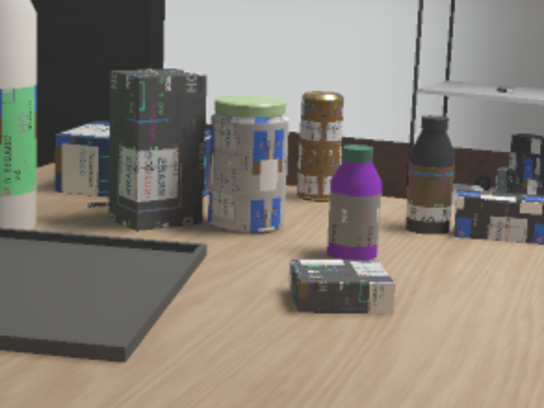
the spot at pixel (90, 99) vs the bottle at (355, 206) depth delta: 58.3in.
the spot at pixel (359, 195) vs the tray at (2, 292) depth delta: 5.9in.
the spot at pixel (413, 225) vs the spot at pixel (361, 280) depth delta: 11.6in.
